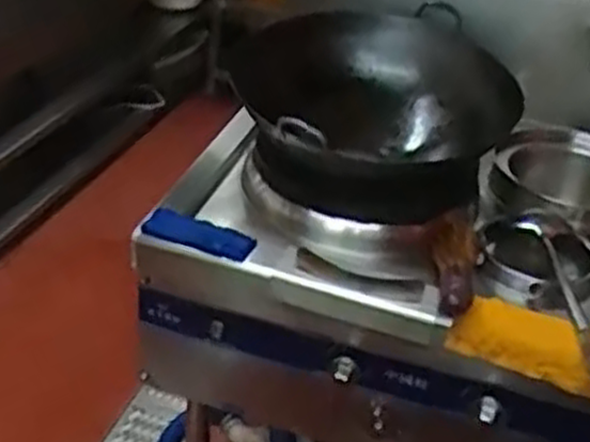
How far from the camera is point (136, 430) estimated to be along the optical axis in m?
1.85

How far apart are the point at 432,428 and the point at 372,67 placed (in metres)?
0.68

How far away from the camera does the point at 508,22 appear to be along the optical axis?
172.2 centimetres

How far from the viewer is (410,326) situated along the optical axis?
1.19m

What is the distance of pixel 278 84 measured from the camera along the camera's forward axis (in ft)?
5.22

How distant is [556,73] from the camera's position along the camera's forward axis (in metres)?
1.80

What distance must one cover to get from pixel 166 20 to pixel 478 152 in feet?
5.40

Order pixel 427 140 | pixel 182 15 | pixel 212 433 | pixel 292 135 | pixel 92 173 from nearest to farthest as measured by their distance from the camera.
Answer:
pixel 292 135, pixel 427 140, pixel 212 433, pixel 92 173, pixel 182 15

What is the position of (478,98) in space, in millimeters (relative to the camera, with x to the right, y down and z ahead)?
(332, -222, 1487)

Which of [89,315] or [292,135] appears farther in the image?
[89,315]

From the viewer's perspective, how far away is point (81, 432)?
216.4cm

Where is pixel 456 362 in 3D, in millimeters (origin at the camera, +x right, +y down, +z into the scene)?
(236, 207, 1190)

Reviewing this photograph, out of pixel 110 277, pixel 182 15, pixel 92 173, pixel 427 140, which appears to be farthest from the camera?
pixel 182 15

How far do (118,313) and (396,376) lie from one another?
3.519 feet

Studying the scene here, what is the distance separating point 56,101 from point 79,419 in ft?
2.98

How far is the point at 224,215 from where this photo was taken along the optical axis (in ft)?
4.61

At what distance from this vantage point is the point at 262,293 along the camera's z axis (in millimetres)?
1240

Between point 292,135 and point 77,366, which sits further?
point 77,366

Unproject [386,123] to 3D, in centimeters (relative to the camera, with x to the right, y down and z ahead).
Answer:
(17.6, -18.9, 157.5)

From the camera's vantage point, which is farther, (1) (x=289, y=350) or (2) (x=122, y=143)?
(2) (x=122, y=143)

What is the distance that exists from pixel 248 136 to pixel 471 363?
595 millimetres

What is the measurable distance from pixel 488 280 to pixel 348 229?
24.9 centimetres

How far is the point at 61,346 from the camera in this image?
6.974ft
